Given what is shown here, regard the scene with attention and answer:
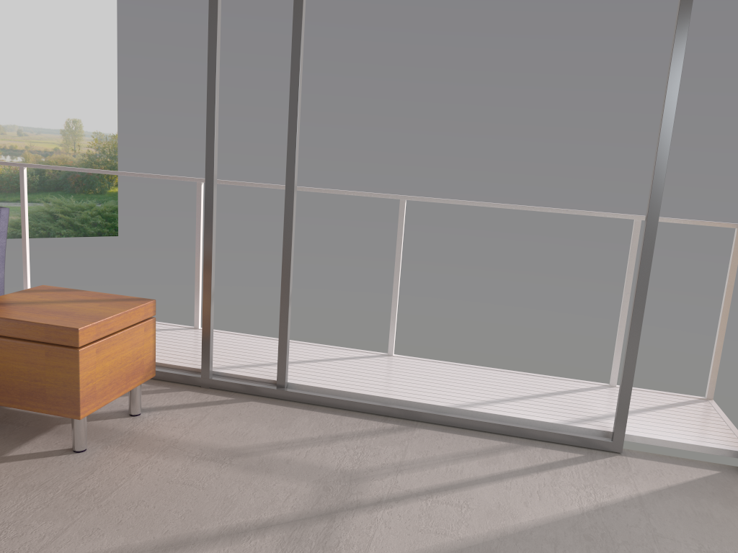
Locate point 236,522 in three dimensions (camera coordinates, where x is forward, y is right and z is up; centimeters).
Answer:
(228, -47, -88)

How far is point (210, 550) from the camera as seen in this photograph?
2.11 metres

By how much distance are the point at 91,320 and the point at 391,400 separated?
1.52m

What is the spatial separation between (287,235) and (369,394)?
0.94m

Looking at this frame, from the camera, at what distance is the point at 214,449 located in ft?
9.21

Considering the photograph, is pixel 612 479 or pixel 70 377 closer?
pixel 70 377

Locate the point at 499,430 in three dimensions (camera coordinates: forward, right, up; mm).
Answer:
(3153, 645, -759)

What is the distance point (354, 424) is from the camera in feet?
10.4

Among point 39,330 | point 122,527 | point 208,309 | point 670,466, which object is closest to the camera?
point 122,527

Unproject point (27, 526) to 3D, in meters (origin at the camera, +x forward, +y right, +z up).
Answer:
(2.17, -1.16, -0.85)

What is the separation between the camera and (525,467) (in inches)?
112

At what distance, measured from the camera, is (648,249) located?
9.36ft

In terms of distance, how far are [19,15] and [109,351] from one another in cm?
2173

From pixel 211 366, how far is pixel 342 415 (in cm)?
79

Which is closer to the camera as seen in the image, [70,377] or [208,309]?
[70,377]

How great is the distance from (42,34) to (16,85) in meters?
1.86

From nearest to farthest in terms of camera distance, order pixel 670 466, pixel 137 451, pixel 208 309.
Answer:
1. pixel 137 451
2. pixel 670 466
3. pixel 208 309

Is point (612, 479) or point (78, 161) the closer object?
point (612, 479)

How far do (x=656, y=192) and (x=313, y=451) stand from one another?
1.90 meters

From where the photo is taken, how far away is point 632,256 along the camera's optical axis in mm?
3604

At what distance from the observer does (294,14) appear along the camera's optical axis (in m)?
3.07

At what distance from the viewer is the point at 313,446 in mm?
2898

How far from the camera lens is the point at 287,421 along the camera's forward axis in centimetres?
314
